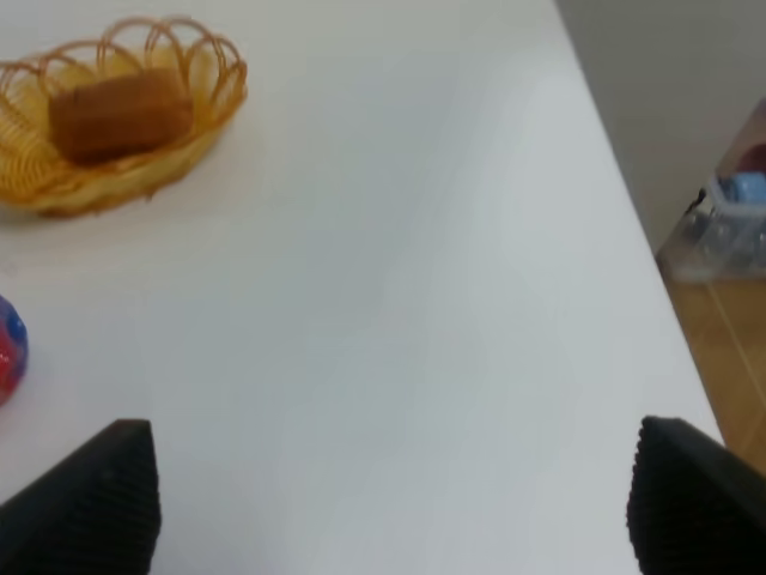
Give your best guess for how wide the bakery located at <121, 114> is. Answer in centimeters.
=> 4.1
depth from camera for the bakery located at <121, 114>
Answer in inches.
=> 15.7
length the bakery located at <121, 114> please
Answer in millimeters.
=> 78
